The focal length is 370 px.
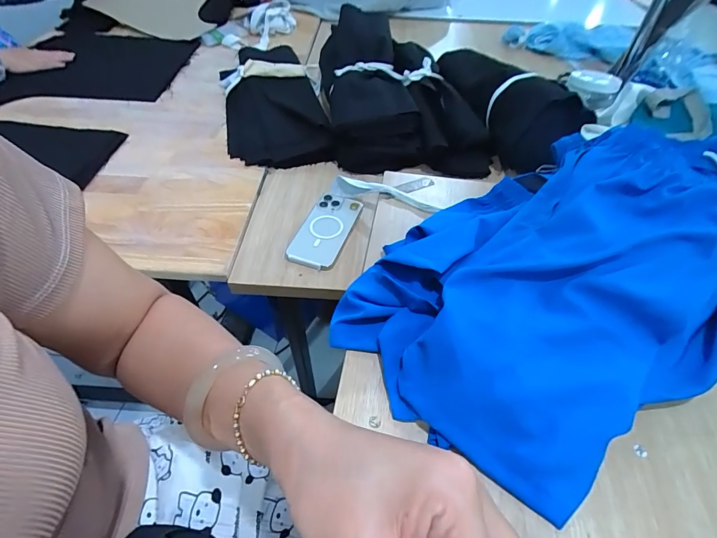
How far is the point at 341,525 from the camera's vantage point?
0.471 feet

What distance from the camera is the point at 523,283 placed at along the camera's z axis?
1.332ft

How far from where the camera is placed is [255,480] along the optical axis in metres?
0.376

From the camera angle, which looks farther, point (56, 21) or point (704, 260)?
point (56, 21)

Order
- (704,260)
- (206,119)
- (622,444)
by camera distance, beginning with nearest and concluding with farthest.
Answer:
(622,444)
(704,260)
(206,119)

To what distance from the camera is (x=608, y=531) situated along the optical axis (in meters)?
0.321

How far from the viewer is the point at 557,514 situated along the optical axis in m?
0.324

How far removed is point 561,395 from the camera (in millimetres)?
353

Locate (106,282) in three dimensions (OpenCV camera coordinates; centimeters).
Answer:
(-18.0, 1.0, 26.8)

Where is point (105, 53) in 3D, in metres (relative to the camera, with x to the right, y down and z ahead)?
(-0.767, -0.653, 1.134)

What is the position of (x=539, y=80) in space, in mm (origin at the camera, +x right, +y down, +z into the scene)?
(341, -355, 706)

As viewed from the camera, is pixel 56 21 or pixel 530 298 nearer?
pixel 530 298

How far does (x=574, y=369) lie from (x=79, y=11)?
1545mm

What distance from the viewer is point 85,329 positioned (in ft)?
0.816

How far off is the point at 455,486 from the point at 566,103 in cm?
68.5

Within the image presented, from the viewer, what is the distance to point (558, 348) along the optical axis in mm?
371

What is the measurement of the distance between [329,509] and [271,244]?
1.633 ft

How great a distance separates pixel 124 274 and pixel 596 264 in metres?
0.453

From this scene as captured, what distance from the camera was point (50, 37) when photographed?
1099mm

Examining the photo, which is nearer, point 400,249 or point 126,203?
point 400,249

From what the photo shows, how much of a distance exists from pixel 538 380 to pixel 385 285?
192 millimetres

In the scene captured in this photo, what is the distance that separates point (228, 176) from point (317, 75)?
46.0cm

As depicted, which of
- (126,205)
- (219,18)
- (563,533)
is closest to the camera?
(563,533)
